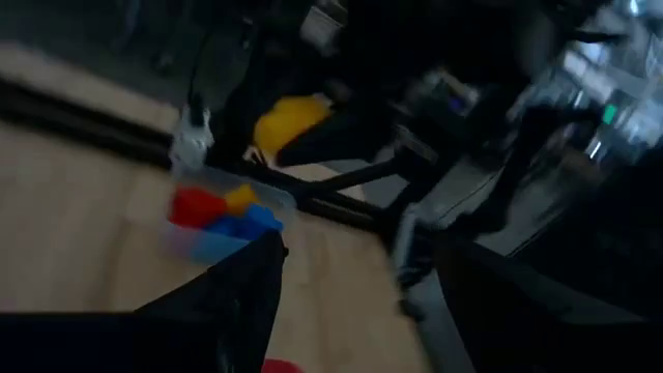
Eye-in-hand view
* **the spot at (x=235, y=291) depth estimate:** 6.6cm.
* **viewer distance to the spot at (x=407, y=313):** 59.5cm.
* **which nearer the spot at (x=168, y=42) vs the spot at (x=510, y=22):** The spot at (x=510, y=22).
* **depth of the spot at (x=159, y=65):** 239.1cm.
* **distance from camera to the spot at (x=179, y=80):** 241.2cm.
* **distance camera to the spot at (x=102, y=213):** 41.6cm.
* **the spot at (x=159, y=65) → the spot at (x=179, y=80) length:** 17.4cm.
